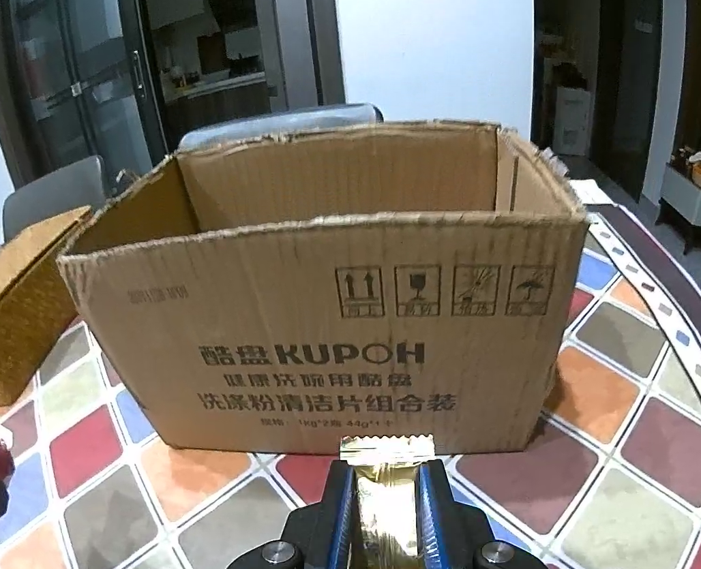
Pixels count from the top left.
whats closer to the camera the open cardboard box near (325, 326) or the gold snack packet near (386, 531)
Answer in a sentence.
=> It's the gold snack packet.
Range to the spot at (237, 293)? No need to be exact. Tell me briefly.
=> 17 cm.
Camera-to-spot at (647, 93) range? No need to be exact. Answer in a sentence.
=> The camera is 203 cm from the spot at (647, 93).
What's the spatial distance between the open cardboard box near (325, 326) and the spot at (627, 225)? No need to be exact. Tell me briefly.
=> Looks like 46 cm.
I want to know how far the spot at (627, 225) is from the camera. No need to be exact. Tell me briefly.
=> Estimated at 45 cm.
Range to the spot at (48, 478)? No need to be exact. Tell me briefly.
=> 24 cm.
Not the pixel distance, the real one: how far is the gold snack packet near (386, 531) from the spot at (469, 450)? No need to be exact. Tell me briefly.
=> Approximately 14 cm.
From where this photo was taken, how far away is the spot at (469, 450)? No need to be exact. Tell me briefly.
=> 22 cm or so.
